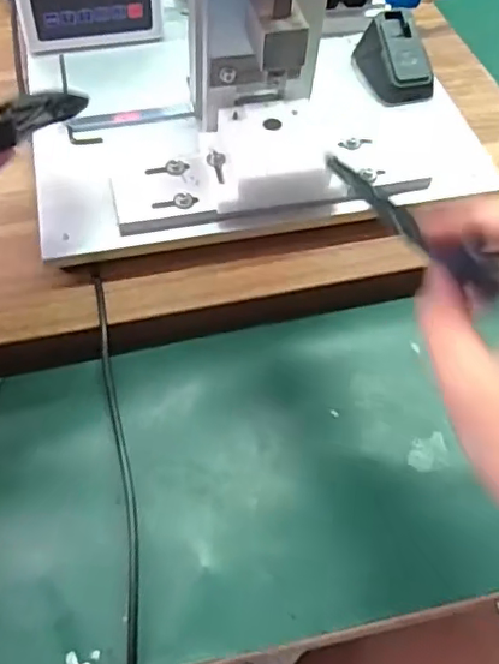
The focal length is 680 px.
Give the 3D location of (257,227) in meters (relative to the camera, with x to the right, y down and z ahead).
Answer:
(0.005, -0.066, 0.422)

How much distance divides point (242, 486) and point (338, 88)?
11.21 inches

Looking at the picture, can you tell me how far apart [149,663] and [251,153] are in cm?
28.1

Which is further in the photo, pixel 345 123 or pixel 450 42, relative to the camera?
pixel 450 42

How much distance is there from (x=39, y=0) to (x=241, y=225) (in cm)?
23.6

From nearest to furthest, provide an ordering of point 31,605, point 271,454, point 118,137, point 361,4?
point 31,605 → point 271,454 → point 118,137 → point 361,4

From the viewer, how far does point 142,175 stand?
0.43 metres

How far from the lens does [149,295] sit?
419 millimetres

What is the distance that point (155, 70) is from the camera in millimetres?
522

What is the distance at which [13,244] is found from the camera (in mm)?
452

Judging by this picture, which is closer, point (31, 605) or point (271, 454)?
point (31, 605)

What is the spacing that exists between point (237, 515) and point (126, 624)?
7.9 cm

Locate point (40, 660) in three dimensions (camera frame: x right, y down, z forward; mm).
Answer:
(-103, 160, 347)

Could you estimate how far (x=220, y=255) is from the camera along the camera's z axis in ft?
1.41

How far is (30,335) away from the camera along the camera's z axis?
40.1 cm

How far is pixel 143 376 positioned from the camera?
405 mm

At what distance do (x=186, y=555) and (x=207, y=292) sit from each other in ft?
0.50

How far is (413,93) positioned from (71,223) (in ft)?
0.85

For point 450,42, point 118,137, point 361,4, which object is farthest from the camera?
point 450,42

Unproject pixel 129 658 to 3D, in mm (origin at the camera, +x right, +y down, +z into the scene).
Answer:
(-58, 154, 339)

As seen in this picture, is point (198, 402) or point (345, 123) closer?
point (198, 402)

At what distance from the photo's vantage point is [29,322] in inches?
15.86

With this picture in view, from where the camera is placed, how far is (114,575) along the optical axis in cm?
35.7
